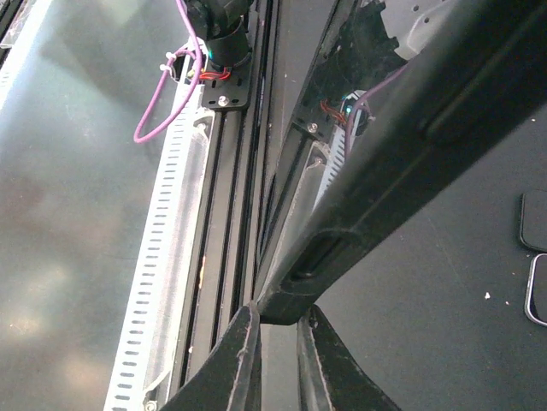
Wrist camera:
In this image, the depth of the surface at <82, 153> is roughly 510 millimeters.
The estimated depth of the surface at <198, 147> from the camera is 473 millimeters.
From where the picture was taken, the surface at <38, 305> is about 419 millimeters away.
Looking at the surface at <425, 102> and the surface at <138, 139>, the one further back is the surface at <138, 139>.
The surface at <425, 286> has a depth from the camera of 349 millimeters.
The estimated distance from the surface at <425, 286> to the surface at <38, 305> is 464 millimeters.
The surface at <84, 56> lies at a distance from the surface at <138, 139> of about 257 millimeters.
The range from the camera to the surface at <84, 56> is 606 millimeters.
